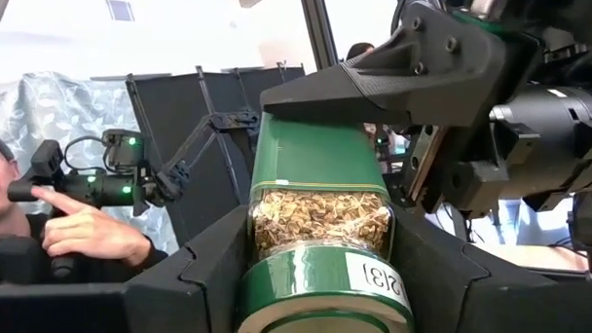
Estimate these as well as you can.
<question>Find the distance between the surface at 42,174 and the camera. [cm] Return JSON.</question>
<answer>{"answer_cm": 46.3}</answer>
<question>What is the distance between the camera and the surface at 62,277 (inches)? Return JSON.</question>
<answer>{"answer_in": 18.4}</answer>
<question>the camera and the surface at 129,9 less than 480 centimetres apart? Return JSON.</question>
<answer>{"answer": true}</answer>
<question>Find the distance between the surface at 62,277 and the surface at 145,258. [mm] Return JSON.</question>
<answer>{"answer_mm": 121}</answer>
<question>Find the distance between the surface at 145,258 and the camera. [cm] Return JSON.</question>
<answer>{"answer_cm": 55.1}</answer>
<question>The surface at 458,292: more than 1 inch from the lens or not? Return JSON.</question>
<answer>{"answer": true}</answer>
